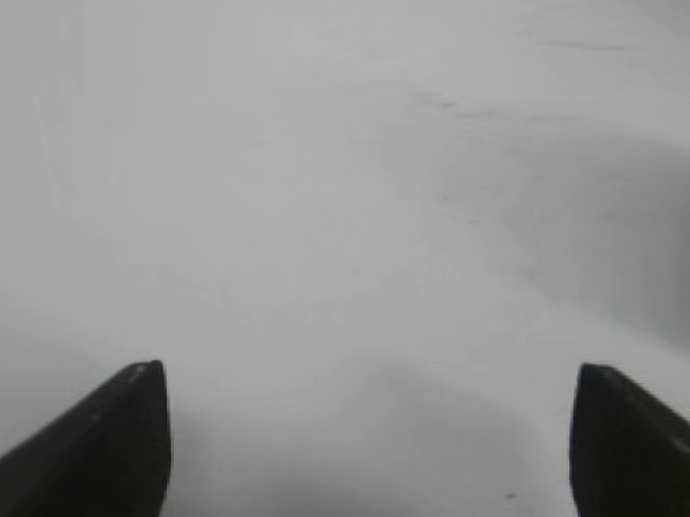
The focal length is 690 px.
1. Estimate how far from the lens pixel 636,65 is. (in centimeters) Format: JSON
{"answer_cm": 23.0}
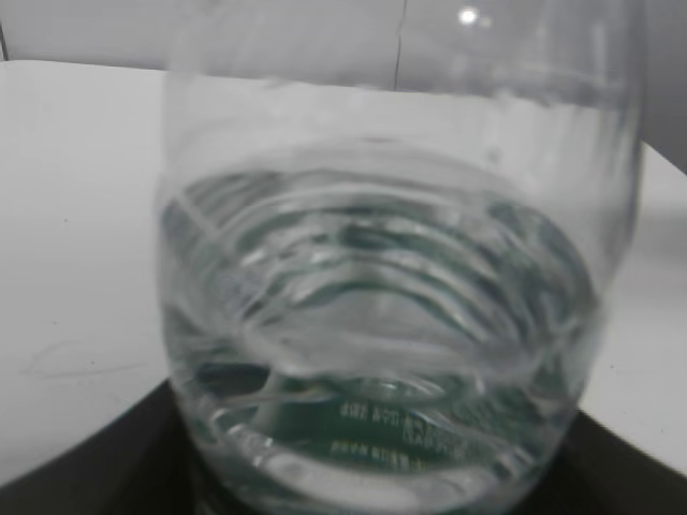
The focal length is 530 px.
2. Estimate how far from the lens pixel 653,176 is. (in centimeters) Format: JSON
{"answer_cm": 38.1}
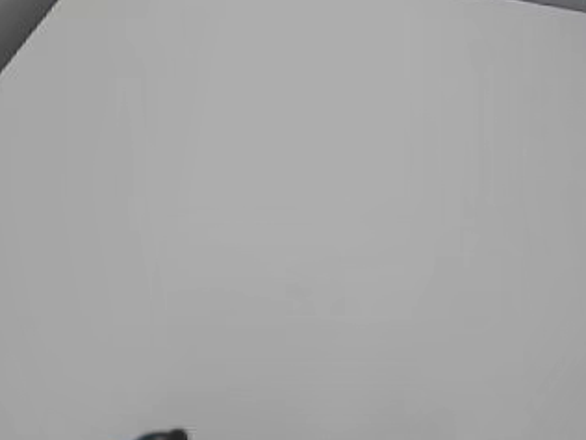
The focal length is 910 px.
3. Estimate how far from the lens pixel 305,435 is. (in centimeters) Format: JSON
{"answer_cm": 34.3}
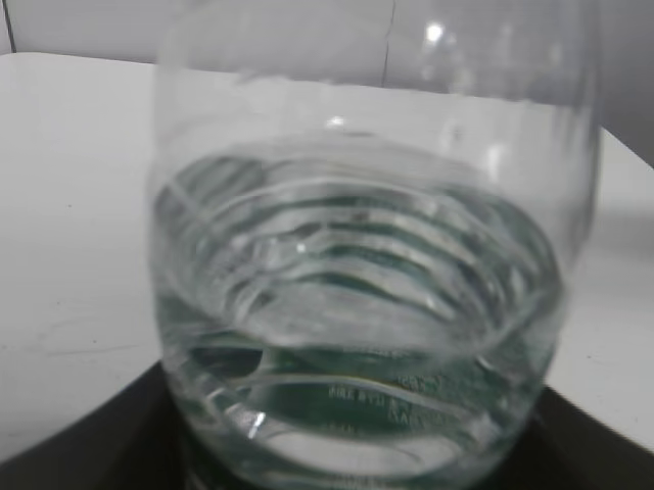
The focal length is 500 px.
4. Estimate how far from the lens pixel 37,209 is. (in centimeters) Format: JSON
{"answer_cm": 25.3}
